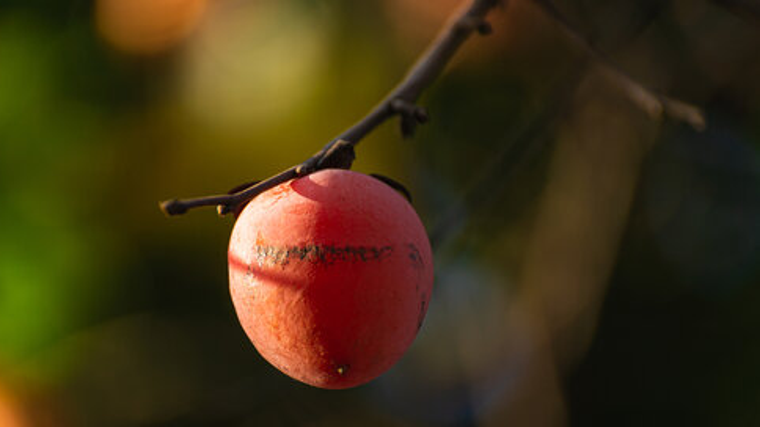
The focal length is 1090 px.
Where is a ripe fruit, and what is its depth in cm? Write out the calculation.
Location: (330, 277)
Edges: (317, 171), (344, 386)
Size in the image = √((344 - 317)² + (386 - 171)²) = 217 px
True size ≈ 6.0 cm
Depth = focal length · true size / size in the image = 1090 · 6.0 / 217 = 30.1 cm
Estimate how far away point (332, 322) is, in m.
0.298
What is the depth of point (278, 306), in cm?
29.9
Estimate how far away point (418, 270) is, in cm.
30.9
